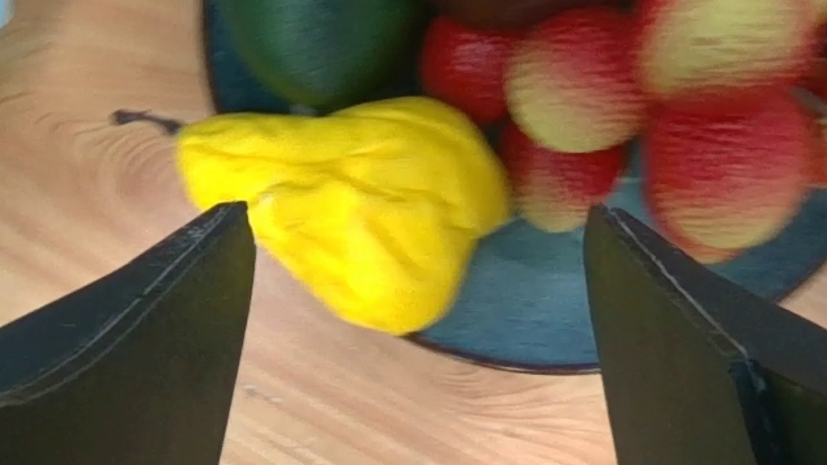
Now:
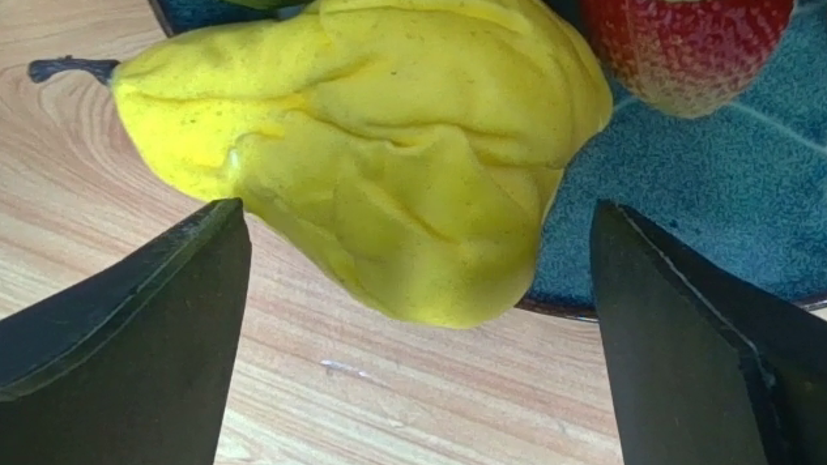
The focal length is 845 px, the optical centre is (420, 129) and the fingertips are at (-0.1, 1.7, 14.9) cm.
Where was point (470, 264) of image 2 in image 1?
[422, 288]
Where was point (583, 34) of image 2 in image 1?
[503, 163]
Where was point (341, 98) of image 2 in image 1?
[357, 170]
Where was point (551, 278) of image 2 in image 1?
[443, 329]
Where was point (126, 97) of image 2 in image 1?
[188, 146]
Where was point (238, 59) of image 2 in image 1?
[284, 135]
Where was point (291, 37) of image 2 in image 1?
[329, 127]
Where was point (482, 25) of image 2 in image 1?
[450, 143]
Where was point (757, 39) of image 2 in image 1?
[602, 187]
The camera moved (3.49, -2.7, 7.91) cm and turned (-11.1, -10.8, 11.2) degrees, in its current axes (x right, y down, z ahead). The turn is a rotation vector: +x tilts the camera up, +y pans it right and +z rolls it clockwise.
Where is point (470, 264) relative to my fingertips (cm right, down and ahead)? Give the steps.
Match in image 1: (422, 288)
Lens distortion: small
Corrected for the turn = (422, 288) rotated by (11.1, 10.8, -11.2) degrees = (597, 105)
Parallax in y = 105 - 264 = -159 px
Pixels from centre = 105 - 129 = -24 px
Depth = (focal length * move down - pixels from centre * move ahead) / parallax = (845 * (-2.7) - (-24) * 7.91) / (-159) = (-2281.5 - (-189.84)) / (-159) = -2091.66 / (-159) = 13.2 cm
Right of the camera = (x - centre x) * depth / focal length = (470 - 420) * 13.2 / 845 = 0.8 cm
Down from the camera = (y - centre y) * depth / focal length = (264 - 129) * 13.2 / 845 = 2.1 cm
Offset = (right, down, depth) - fingertips = (0.8, 2.1, 13.2) - (-0.1, 1.7, 14.9) = (0.9, 0.4, -1.7) cm
Between the fingers? maybe
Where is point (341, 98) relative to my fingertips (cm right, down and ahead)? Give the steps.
Match in image 1: (357, 170)
Lens distortion: small
Corrected for the turn = (357, 170) rotated by (11.1, 10.8, -11.2) degrees = (510, 2)
Parallax in x = 510 - 341 = 169 px
Pixels from centre = 510 - 420 = 90 px
Depth = (focal length * move right - pixels from centre * move ahead) / parallax = (845 * 3.49 - 90 * 7.91) / 169 = (2949.05 - 711.9) / 169 = 2237.15 / 169 = 13.2 cm
Right of the camera = (x - centre x) * depth / focal length = (341 - 420) * 13.2 / 845 = -1.2 cm
Down from the camera = (y - centre y) * depth / focal length = (98 - 129) * 13.2 / 845 = -0.5 cm
Offset = (right, down, depth) - fingertips = (-1.2, -0.5, 13.2) - (-0.1, 1.7, 14.9) = (-1.1, -2.2, -1.7) cm
Between the fingers? no
